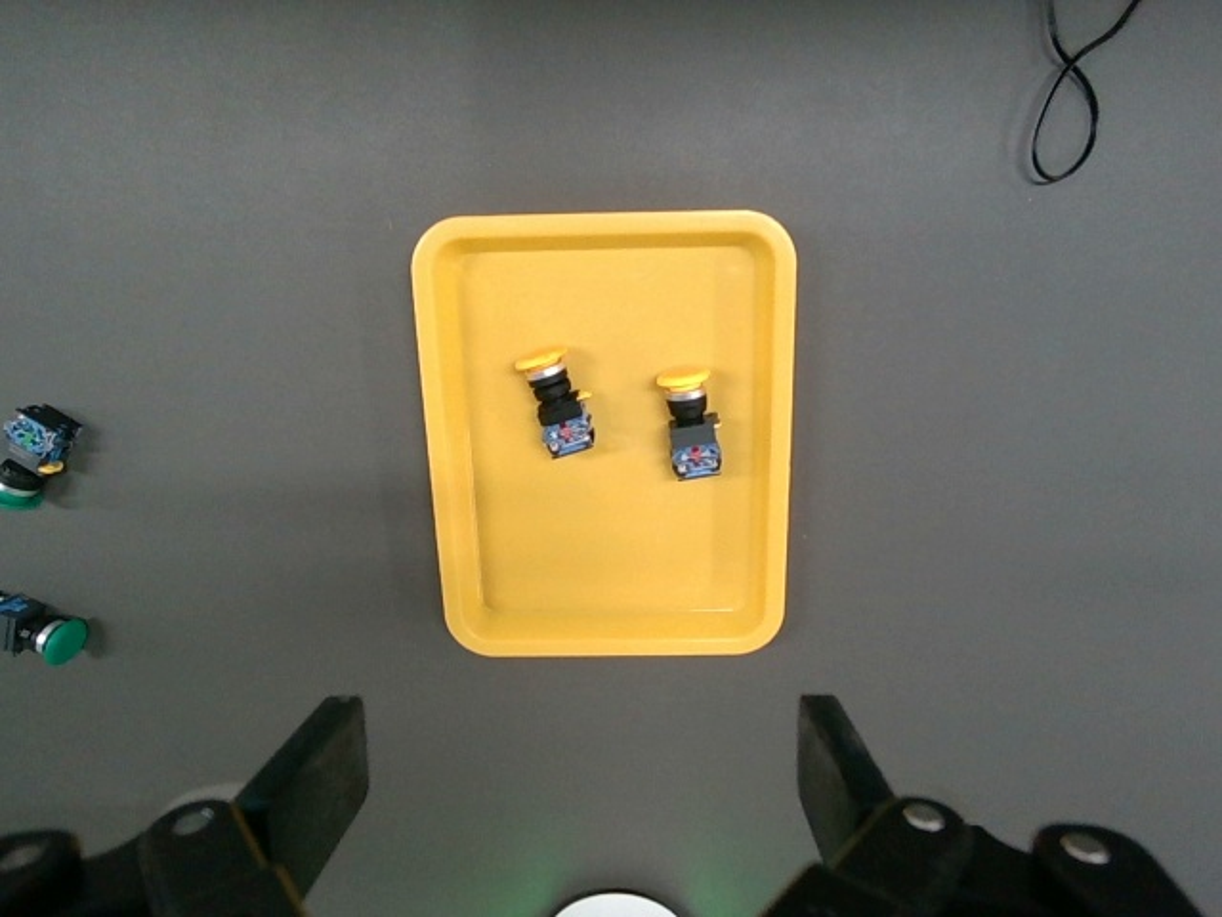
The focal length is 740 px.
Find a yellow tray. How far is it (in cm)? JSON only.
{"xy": [587, 553], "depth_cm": 59.3}
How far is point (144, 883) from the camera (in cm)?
9.5
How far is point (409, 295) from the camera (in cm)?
54.5
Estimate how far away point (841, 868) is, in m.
0.092
